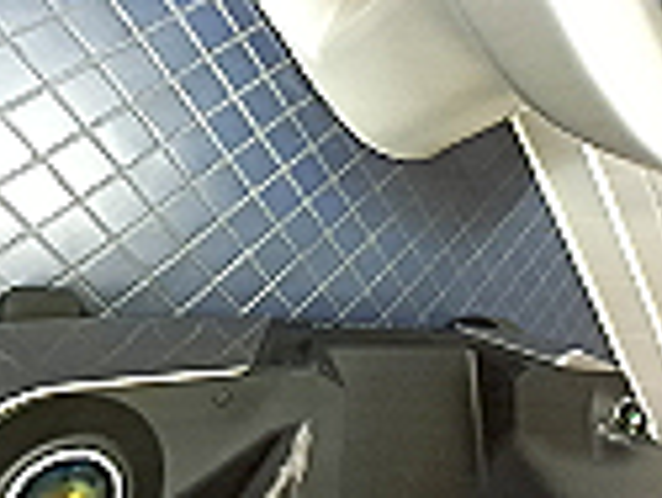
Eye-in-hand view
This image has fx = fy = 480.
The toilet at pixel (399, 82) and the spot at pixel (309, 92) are 150 mm apart.
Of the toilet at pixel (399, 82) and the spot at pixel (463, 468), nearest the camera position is the spot at pixel (463, 468).
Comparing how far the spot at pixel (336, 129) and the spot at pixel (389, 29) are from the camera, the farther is the spot at pixel (336, 129).
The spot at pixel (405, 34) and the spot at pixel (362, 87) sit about 99 mm from each other.
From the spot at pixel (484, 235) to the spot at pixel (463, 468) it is 448 mm.
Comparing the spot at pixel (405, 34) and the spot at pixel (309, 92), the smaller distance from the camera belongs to the spot at pixel (405, 34).
